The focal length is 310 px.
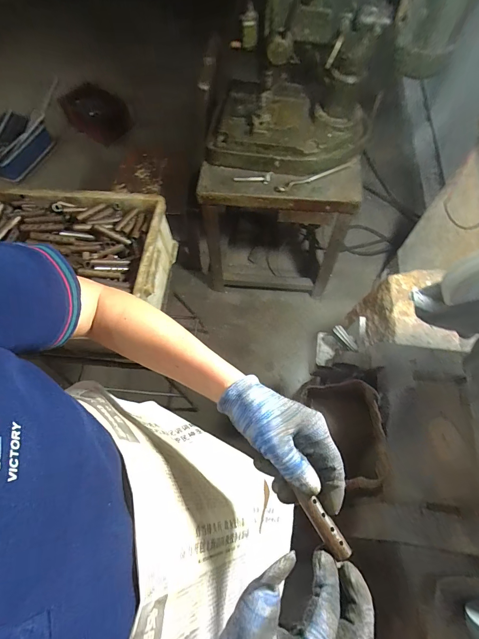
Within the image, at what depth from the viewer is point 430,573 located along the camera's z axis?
553 millimetres

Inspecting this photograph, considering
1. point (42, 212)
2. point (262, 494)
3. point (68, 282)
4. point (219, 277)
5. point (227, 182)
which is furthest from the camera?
point (219, 277)

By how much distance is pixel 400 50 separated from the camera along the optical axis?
78.4cm

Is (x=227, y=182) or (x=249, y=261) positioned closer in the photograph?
(x=227, y=182)

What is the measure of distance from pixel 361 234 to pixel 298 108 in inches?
32.35

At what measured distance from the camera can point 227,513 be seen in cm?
35.7

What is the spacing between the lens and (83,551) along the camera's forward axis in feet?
0.656

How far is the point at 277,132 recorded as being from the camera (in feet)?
3.190

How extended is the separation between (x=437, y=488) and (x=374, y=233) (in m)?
1.442

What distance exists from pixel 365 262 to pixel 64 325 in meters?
1.480

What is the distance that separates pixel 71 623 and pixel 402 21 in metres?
1.114

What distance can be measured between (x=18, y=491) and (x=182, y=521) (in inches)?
6.42

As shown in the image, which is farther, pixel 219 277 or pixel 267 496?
pixel 219 277

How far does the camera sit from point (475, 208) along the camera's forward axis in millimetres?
904

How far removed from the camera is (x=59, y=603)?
174mm

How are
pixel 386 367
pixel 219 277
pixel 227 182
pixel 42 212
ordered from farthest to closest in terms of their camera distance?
pixel 219 277 → pixel 227 182 → pixel 42 212 → pixel 386 367

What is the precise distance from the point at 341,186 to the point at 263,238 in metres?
0.797

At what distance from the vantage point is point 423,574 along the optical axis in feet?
1.841

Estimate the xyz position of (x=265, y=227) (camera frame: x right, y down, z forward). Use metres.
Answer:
(0.142, -0.500, 1.708)

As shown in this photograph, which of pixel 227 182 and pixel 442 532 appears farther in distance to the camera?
pixel 227 182

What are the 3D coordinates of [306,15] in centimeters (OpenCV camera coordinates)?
(15.7, -71.3, 74.3)

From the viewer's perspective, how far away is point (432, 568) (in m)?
0.555

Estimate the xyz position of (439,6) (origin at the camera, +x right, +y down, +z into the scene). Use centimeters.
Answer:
(44.2, -69.3, 70.4)
